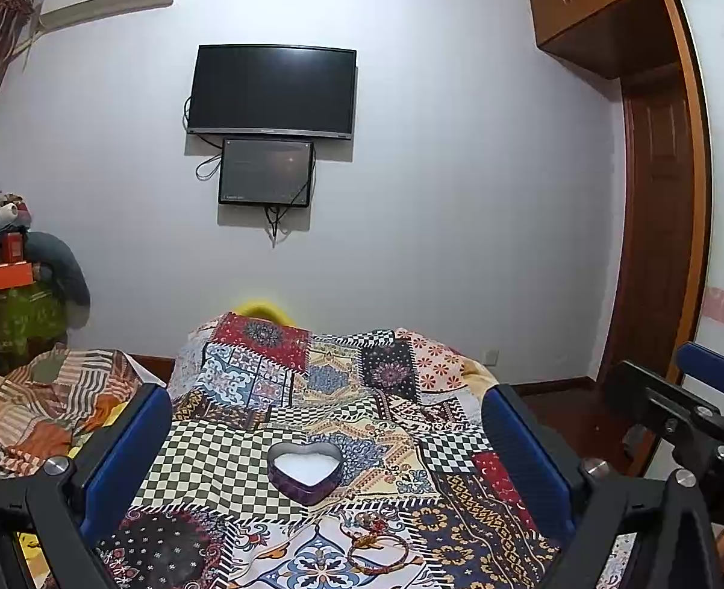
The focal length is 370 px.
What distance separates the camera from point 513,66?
162.8 centimetres

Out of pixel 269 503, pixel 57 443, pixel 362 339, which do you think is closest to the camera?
pixel 269 503

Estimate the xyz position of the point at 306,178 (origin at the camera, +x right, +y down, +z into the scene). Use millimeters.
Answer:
(-232, -492, 1510)

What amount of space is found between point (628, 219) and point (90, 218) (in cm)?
299.2

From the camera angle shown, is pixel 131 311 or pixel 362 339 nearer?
pixel 362 339

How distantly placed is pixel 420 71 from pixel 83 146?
171.1cm

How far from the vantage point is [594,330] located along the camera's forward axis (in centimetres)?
208.3

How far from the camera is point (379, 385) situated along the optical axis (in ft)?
2.941

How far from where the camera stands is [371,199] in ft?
5.418

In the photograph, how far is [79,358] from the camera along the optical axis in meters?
0.953

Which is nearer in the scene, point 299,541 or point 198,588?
point 198,588

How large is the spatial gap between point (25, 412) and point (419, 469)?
93.5 cm

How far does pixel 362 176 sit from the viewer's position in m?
1.622

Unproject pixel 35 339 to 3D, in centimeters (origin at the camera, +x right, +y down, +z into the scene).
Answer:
(-118.1, 18.2, 95.5)

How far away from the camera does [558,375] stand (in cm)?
210.9

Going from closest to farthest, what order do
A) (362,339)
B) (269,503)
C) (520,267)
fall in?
(269,503) → (362,339) → (520,267)

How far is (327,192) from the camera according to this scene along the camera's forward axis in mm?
1610

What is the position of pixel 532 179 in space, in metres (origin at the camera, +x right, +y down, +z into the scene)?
(0.926, -0.603, 1.774)

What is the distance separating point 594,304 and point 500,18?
1.807 meters

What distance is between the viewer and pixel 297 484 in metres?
0.402

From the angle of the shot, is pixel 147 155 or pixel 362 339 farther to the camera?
pixel 147 155

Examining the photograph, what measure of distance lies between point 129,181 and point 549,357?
2.491m

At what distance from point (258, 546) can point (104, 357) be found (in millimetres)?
995
